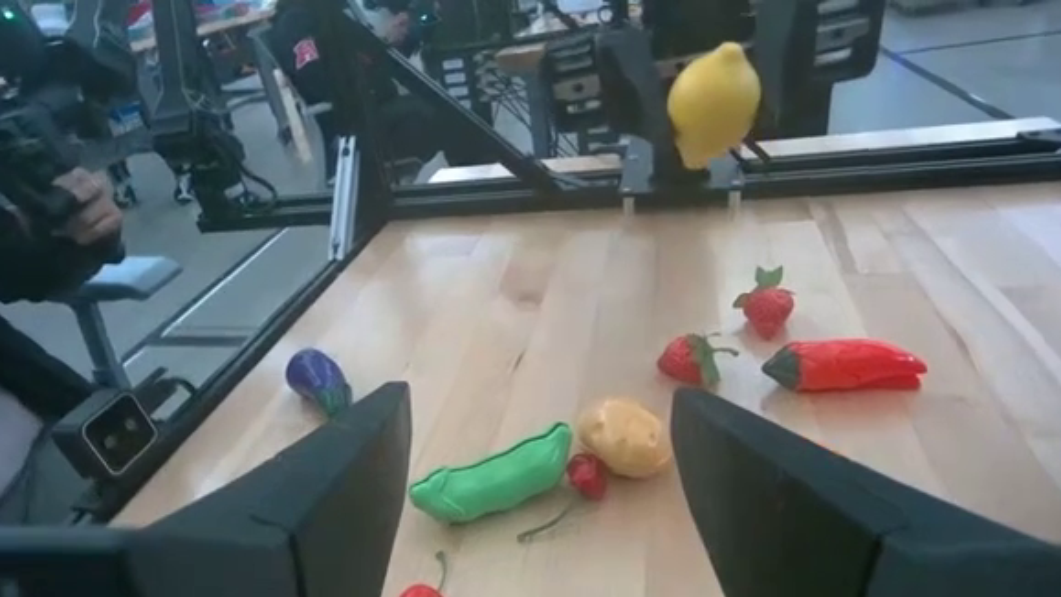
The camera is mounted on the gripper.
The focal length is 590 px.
Would you say the red pepper at <840, 365> is wider than 10 mm? Reply YES or NO.
YES
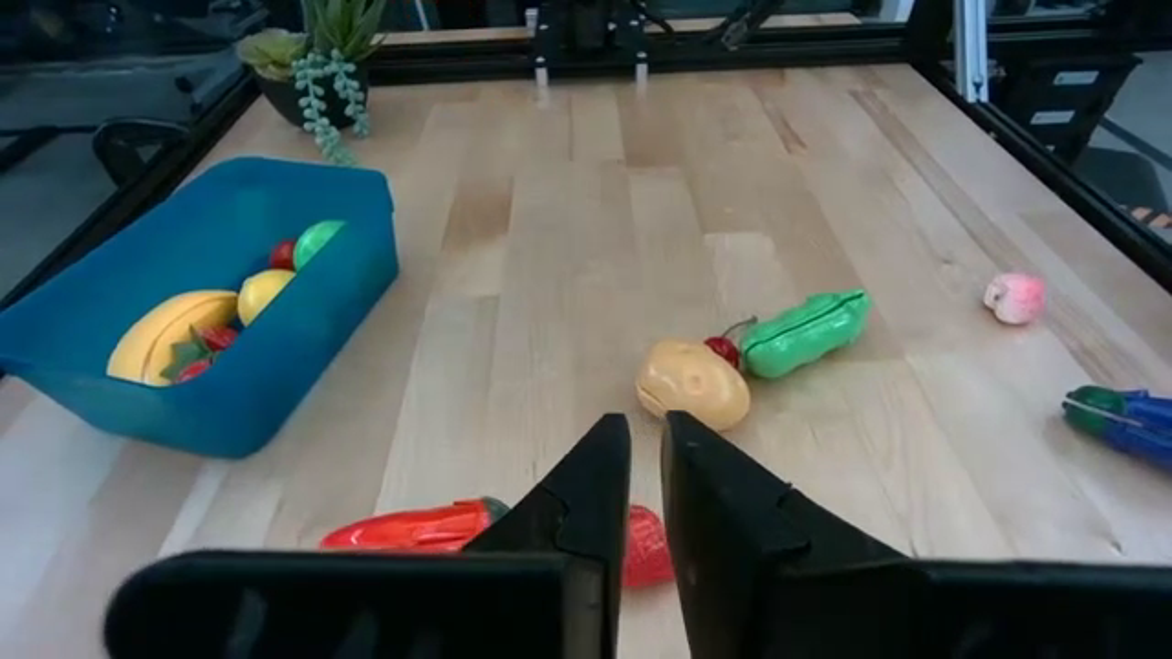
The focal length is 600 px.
Would you say the pea pod at <819, 326> is wider than 10 mm? Reply YES or NO.
YES
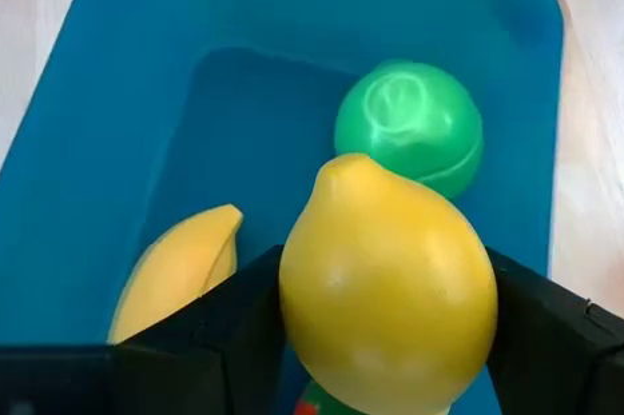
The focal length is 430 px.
Would you say the smooth yellow plastic lemon at <389, 299> is wider than 82 mm? Reply YES or NO.
NO
